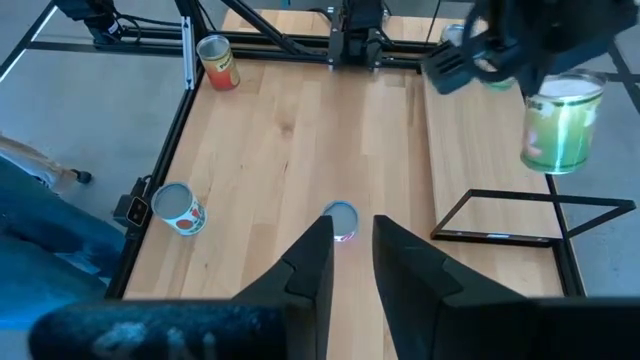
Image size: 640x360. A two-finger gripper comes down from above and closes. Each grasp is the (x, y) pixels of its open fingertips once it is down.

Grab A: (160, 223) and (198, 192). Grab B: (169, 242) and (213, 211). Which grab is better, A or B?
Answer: A

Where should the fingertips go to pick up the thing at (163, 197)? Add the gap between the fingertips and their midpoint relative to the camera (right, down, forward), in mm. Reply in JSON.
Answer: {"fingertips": [[159, 226], [200, 190]], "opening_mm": 87, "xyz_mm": [-238, 52, 552]}

